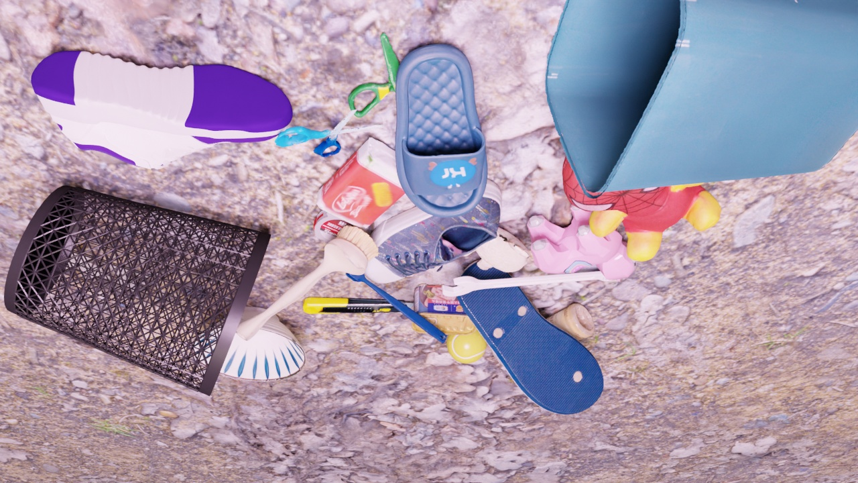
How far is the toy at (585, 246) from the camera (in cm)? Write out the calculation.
Opposite edges: (530, 250), (633, 261)
Real size parallel to the image plane ≈ 13.8 cm
Size in pixels = √((633 - 530)² + (261 - 250)²) = 104 px
Focal length ≈ 620 px
Depth = focal length · real size / size in pixels = 620 · 13.8 / 104 = 82.3 cm
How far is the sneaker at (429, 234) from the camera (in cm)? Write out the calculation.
Opposite edges: (369, 263), (500, 216)
Real size parallel to the image plane ≈ 18.1 cm
Size in pixels = √((500 - 369)² + (263 - 216)²) = 139 px
Depth = focal length · real size / size in pixels = 620 · 18.1 / 139 = 80.7 cm
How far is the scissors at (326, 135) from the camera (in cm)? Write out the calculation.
Opposite edges: (275, 141), (377, 125)
Real size parallel to the image plane ≈ 11.2 cm
Size in pixels = √((377 - 275)² + (141 - 125)²) = 103 px
Depth = focal length · real size / size in pixels = 620 · 11.2 / 103 = 67.4 cm
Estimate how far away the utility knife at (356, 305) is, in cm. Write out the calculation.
Opposite edges: (302, 306), (393, 306)
Real size parallel to the image plane ≈ 14.2 cm
Size in pixels = 393 - 302 = 91 px
Depth = focal length · real size / size in pixels = 620 · 14.2 / 91 = 96.7 cm
